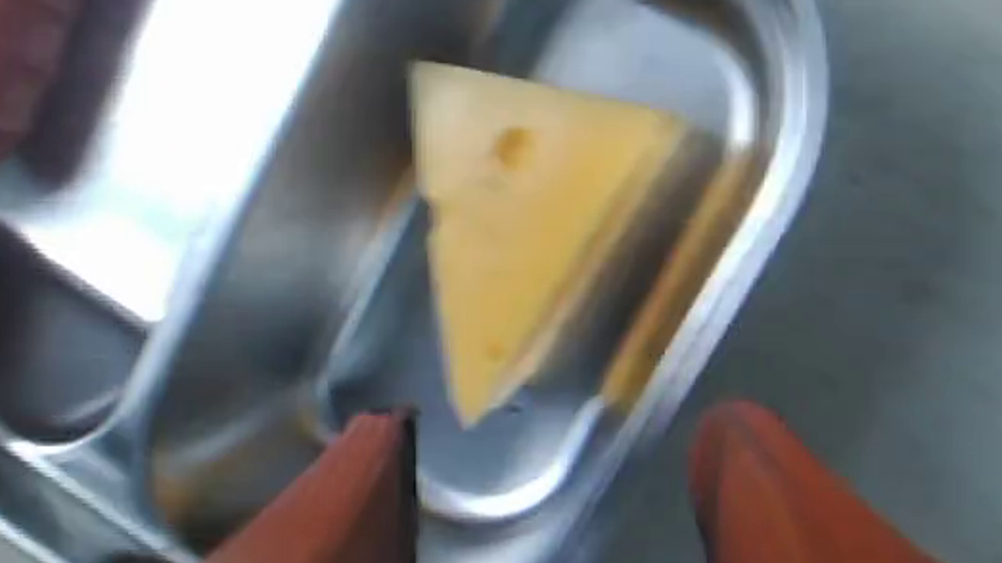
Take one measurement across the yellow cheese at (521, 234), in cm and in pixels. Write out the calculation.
True size ≈ 6.5 cm
Endpoints: (485, 412), (552, 89)
Size in pixels = √((552 - 485)² + (412 - 89)²) = 330 px
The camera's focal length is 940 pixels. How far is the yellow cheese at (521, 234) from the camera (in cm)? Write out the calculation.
Depth = focal length · true size / size in pixels = 940 · 6.5 / 330 = 18.5 cm
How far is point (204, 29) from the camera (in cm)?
22.0
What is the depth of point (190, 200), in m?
0.224
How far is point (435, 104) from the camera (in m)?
0.187
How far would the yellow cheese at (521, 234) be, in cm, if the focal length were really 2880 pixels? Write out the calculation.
Depth = focal length · true size / size in pixels = 2880 · 6.5 / 330 = 56.7 cm
